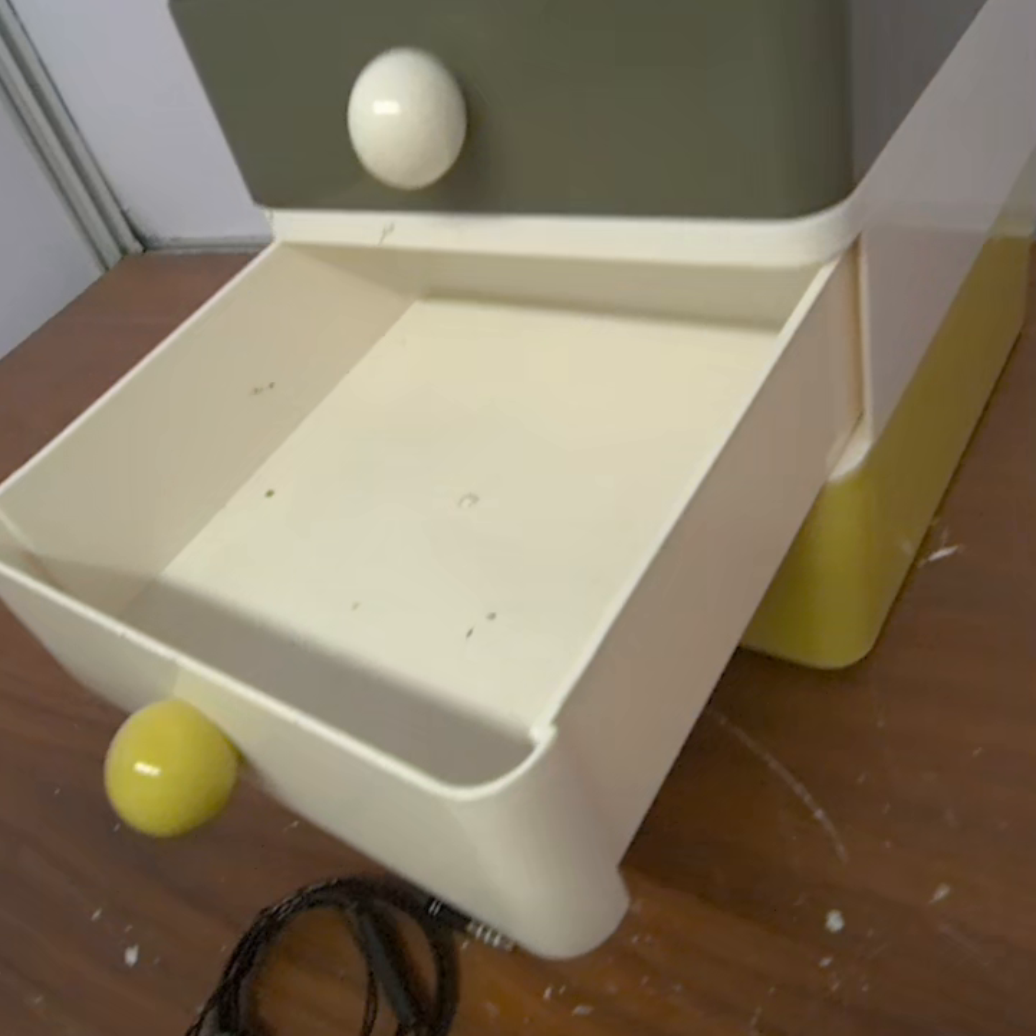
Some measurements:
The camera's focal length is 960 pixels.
Suppose the image is rotated 180 degrees. Which of the yellow knob near (167, 760) or the white knob near (407, 114) would end up nearer the bottom edge?
the white knob
To tow the yellow knob near (167, 760) over to the white knob near (407, 114), which way should the robot drag it, left or right?
right
